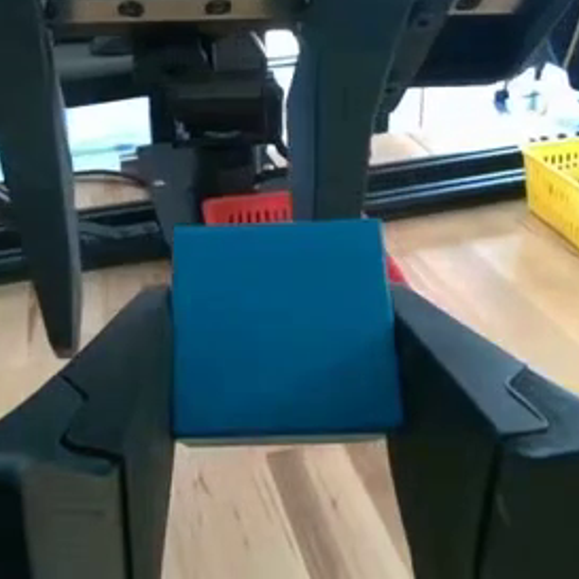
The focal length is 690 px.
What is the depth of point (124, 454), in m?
0.066
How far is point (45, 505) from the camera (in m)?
0.046
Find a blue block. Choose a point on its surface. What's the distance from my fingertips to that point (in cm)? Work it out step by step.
Where the fingertips would meet: pixel (270, 314), depth ≈ 10.9 cm
Blue block: pixel (283, 306), depth ≈ 9.4 cm
Ahead = object depth - fingertip depth = 9.4 - 10.9 = -1.5 cm
Right of the fingertips ≈ 0.0 cm
Down from the fingertips ≈ -0.4 cm
Straight-line distance = √(ahead² + right² + down²) = √((-1.5)² + 0.0² + (-0.4)²) = 1.6 cm
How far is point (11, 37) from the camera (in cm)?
14.9
